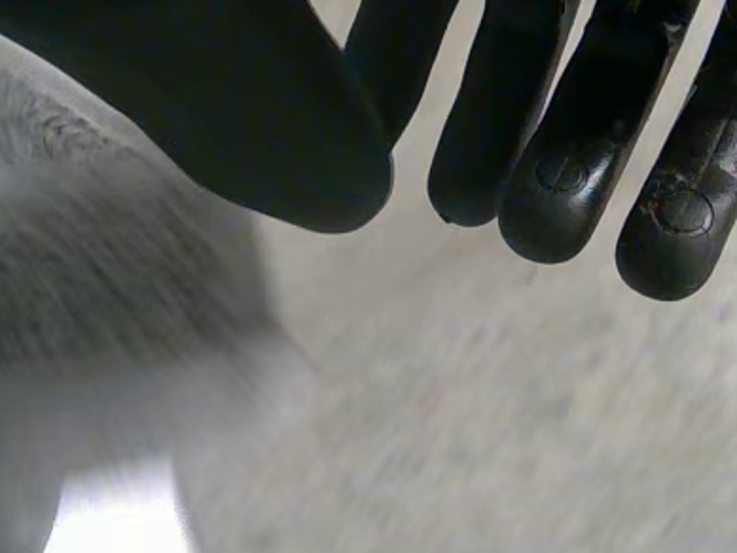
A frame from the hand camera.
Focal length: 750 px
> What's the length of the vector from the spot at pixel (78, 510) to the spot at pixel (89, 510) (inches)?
0.5 in
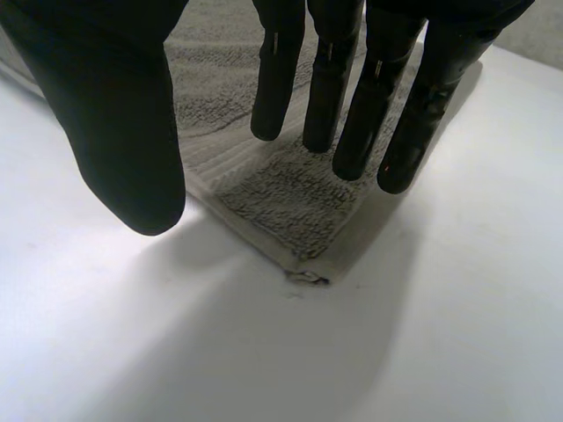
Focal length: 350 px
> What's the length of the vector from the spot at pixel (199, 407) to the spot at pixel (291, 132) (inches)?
6.3 in
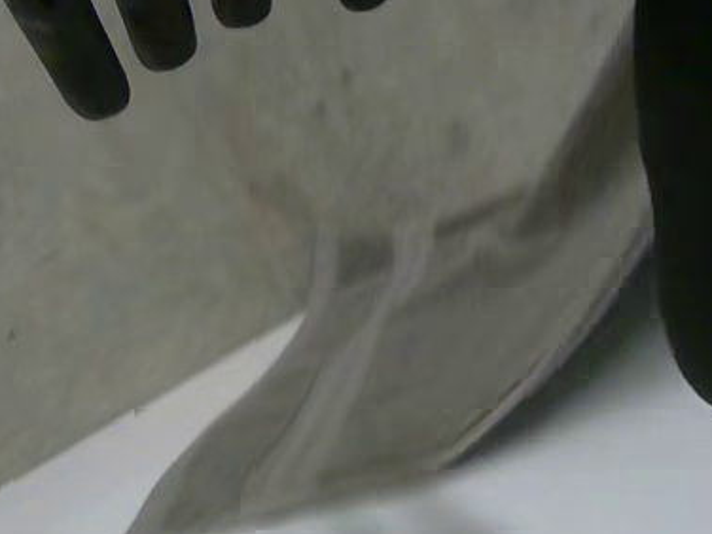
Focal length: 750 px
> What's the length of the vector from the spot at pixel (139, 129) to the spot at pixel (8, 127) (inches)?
3.8 in
